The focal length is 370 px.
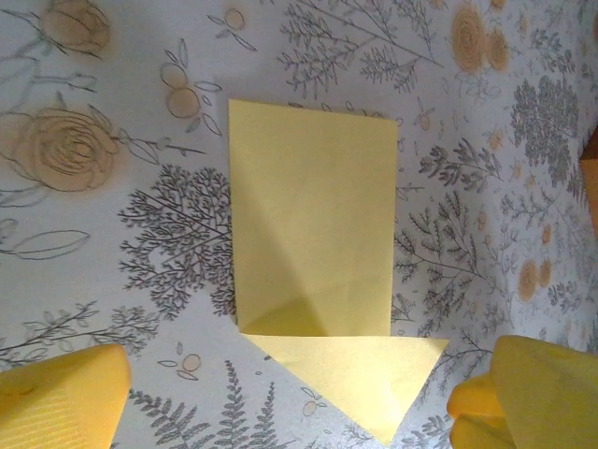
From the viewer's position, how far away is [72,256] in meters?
0.12

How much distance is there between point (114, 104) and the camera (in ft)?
0.41

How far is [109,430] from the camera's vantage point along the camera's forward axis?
0.09 metres

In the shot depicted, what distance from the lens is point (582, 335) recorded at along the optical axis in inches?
17.53

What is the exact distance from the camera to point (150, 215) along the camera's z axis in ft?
0.44

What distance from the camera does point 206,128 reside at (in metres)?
0.14

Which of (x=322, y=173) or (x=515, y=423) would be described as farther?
(x=322, y=173)

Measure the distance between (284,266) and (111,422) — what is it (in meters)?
0.10

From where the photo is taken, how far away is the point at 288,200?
6.67 inches

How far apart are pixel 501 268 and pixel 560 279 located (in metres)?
0.14

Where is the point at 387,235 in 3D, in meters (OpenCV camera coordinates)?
(0.050, 0.006, 0.212)

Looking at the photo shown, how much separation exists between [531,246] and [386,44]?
0.25 m

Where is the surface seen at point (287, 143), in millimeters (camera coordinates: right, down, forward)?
(-7, -37, 167)

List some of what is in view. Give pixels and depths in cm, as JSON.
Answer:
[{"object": "table", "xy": [112, 235], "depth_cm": 12.6}]

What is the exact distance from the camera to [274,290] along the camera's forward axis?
0.551ft

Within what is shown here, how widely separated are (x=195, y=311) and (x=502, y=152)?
265mm

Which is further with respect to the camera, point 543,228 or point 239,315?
point 543,228
